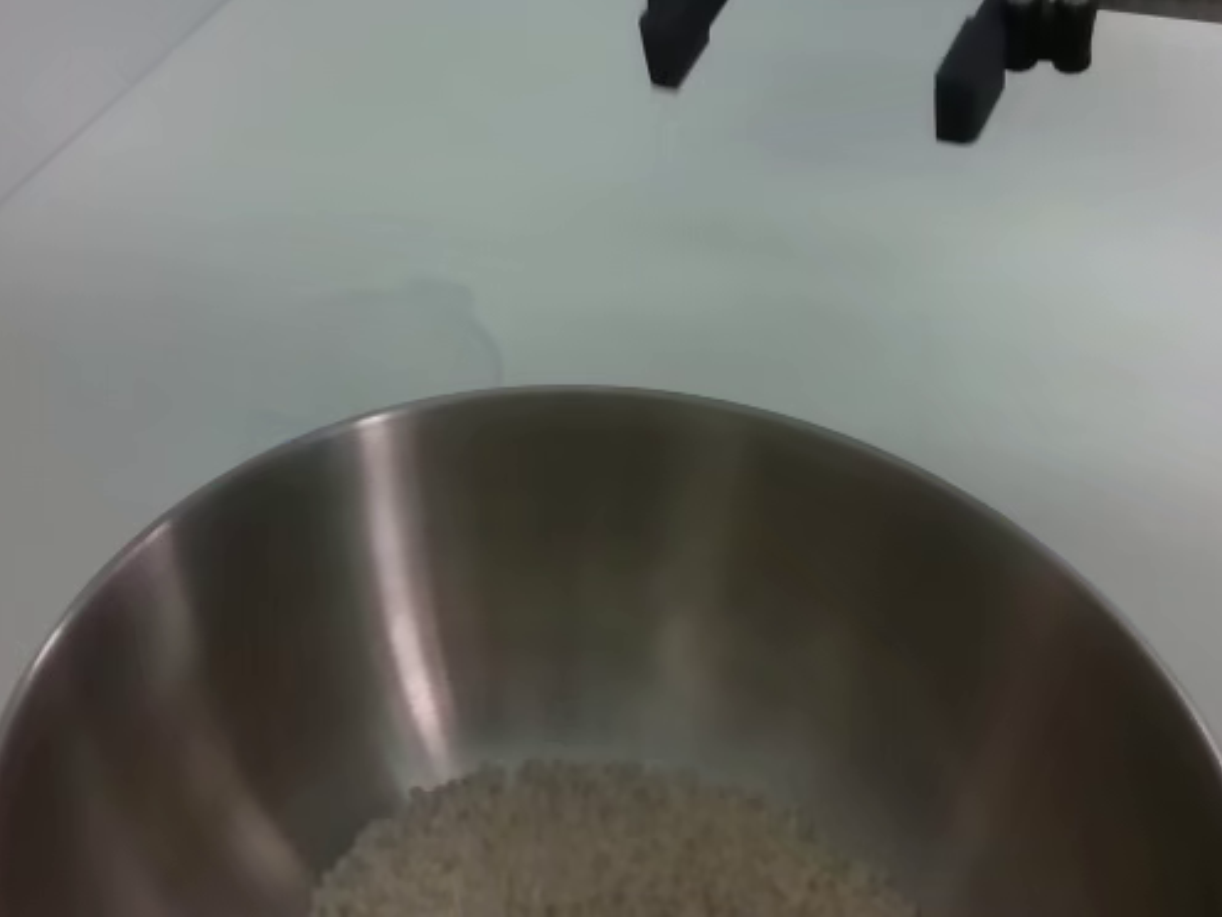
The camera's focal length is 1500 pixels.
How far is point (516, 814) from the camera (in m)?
0.358
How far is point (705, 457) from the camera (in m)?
0.349
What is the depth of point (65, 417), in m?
0.493
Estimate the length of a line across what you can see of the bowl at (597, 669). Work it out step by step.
Actual size ~ 20.6 cm
Opposite edges: (43, 652), (1149, 652)
Apparent size = 1149 - 43 = 1106 px
